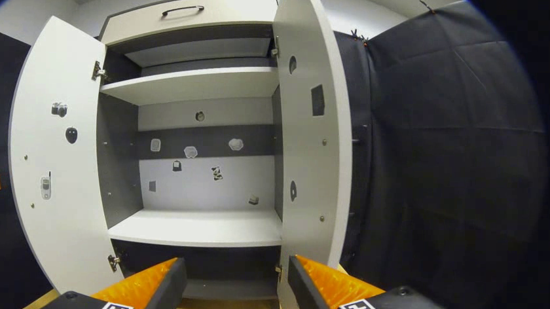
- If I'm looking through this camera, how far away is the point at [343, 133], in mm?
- 190 millimetres, roughly.
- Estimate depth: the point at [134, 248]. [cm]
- Approximately 47.7 centimetres.
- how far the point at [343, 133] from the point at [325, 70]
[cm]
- Just about 8.1 centimetres.
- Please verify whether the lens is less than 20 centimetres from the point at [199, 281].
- no
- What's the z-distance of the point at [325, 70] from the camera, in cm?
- I'd say 20.5 centimetres.
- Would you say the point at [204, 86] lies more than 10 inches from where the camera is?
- yes
